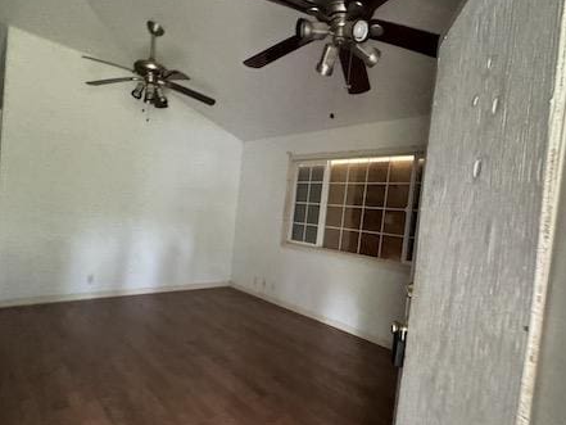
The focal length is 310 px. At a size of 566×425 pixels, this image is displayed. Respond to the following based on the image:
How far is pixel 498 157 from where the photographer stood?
1.51 feet

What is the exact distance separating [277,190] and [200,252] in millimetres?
1562

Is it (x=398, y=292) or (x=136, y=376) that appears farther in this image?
(x=398, y=292)

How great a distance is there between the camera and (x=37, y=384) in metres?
2.13

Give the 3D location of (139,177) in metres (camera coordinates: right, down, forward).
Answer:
(-1.86, -0.43, 4.31)

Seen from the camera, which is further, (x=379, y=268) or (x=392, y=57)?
(x=379, y=268)

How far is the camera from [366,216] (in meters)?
3.63

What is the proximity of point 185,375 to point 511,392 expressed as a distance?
2464 millimetres

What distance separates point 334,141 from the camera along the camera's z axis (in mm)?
3920

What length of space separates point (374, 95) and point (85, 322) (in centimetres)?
366

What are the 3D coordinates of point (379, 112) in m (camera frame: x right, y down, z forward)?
(1.03, -1.04, 3.26)

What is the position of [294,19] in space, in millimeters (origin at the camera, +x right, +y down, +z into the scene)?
(110, -1468, 2497)

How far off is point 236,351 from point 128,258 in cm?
228

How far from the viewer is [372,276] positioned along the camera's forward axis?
335 centimetres

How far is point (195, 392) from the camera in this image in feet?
7.01

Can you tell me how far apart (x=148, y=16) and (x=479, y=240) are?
3.47 meters

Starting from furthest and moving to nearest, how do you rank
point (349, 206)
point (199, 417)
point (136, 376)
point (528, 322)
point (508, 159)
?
point (349, 206) > point (136, 376) > point (199, 417) > point (508, 159) > point (528, 322)

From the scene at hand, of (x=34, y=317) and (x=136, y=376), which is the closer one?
(x=136, y=376)

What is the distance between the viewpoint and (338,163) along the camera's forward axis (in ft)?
13.1

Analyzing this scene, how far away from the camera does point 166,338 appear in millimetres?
3020

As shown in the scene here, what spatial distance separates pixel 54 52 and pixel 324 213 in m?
3.46

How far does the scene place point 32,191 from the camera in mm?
3590

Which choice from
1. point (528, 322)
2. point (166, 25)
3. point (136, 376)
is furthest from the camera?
point (166, 25)
